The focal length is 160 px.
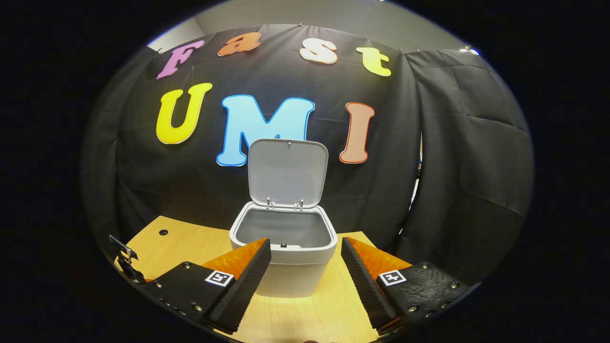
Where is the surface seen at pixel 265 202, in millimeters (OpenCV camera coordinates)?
(-110, 79, 389)

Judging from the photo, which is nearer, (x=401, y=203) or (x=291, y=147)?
(x=291, y=147)

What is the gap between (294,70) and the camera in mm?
468

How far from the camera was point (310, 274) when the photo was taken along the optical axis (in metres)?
0.250

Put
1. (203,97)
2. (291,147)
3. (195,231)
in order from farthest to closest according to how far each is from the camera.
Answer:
(195,231), (203,97), (291,147)

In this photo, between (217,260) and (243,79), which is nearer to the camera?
(217,260)

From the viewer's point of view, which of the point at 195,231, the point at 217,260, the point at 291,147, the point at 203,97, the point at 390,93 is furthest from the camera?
the point at 390,93

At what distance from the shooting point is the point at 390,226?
2.216 feet

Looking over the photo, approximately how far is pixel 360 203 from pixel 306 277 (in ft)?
1.704

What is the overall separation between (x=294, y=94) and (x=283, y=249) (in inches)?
21.80

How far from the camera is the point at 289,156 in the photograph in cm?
34.4

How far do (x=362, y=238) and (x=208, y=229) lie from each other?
736 mm

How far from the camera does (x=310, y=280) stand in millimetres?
260

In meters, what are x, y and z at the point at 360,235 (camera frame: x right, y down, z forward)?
(0.277, 0.349, 0.698)

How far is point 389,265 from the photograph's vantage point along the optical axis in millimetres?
82

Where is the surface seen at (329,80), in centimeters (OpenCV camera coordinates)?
(9.5, -44.9, 50.5)

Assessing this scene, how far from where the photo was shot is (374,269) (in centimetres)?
8.0

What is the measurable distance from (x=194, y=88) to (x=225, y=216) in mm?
637

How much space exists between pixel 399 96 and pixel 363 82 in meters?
0.200

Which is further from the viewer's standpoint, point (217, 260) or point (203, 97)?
point (203, 97)

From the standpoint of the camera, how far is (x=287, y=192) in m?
0.382

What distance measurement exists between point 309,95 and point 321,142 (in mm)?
215

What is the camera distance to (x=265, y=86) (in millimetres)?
461
